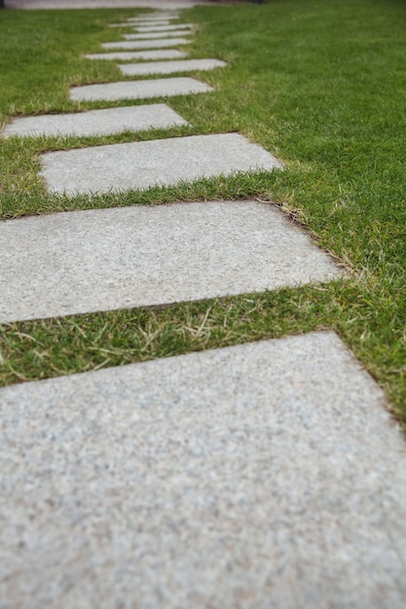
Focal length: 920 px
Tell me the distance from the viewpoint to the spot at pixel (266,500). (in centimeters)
135.6

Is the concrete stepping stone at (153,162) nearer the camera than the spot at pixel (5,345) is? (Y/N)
N.

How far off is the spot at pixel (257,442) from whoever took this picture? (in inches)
56.1

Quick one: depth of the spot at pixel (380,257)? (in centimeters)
180.3

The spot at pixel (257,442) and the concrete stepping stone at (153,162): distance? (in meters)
1.057

